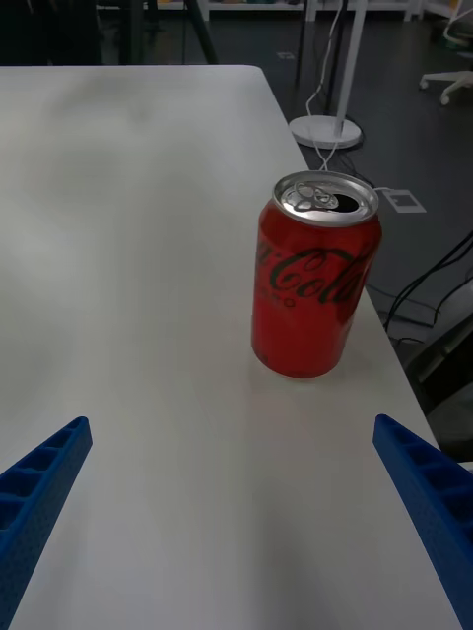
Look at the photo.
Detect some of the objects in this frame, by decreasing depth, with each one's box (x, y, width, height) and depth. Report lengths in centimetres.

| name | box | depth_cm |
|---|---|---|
| white office chair base | [420, 71, 53, 34] | 306.4 |
| white round stand base | [290, 115, 72, 35] | 241.0 |
| white cable | [305, 0, 38, 170] | 220.6 |
| black cable | [377, 311, 57, 17] | 141.3 |
| red soda can | [252, 171, 129, 207] | 18.4 |

